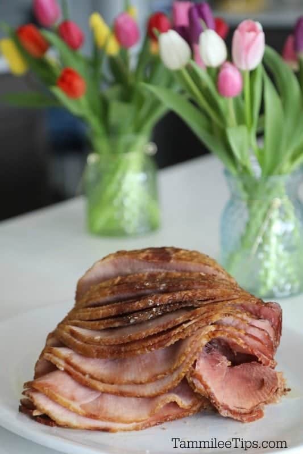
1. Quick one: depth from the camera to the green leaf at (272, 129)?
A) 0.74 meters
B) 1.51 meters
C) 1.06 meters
B) 1.51 meters
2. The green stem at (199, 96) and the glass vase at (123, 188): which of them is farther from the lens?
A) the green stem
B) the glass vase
B) the glass vase
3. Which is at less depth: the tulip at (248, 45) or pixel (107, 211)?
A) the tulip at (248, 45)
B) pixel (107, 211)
A) the tulip at (248, 45)
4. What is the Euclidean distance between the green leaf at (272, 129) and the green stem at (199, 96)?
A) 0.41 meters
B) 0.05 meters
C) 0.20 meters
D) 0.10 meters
D) 0.10 meters
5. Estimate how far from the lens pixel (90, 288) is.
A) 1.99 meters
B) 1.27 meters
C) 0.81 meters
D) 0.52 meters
B) 1.27 meters
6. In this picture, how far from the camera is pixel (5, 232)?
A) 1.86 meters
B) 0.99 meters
A) 1.86 meters
